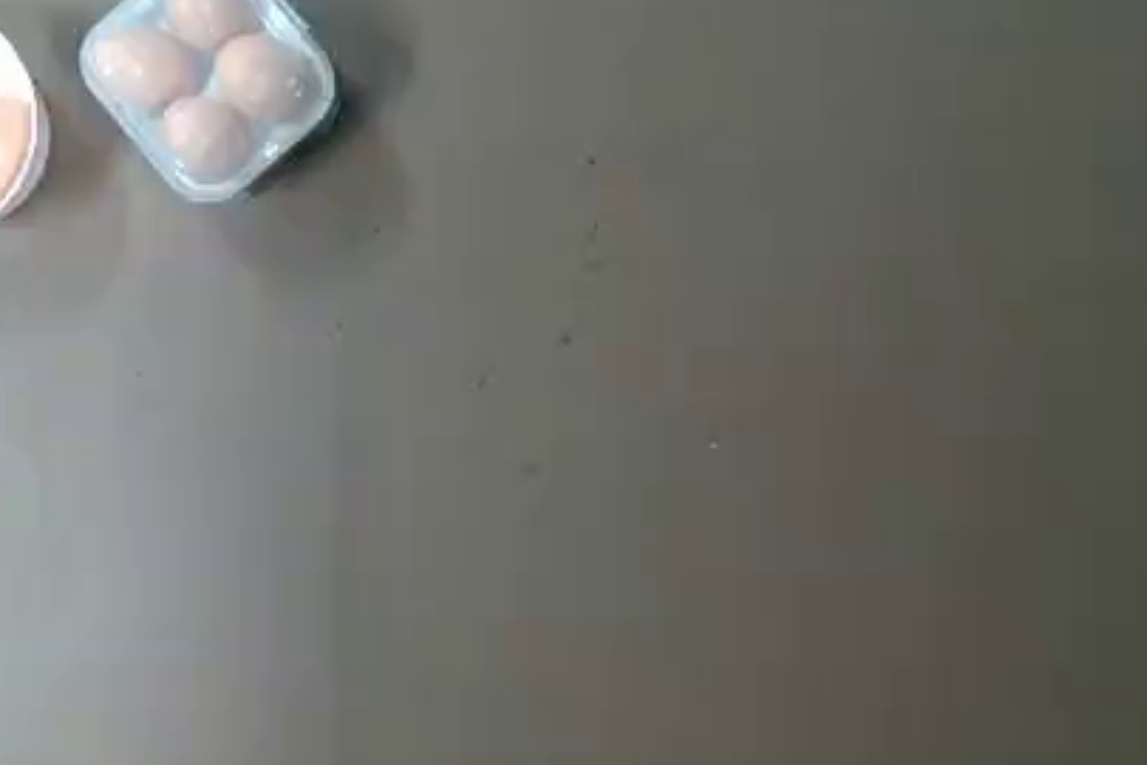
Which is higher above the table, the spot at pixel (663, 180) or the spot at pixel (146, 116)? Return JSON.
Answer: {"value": "spot at pixel (146, 116)"}
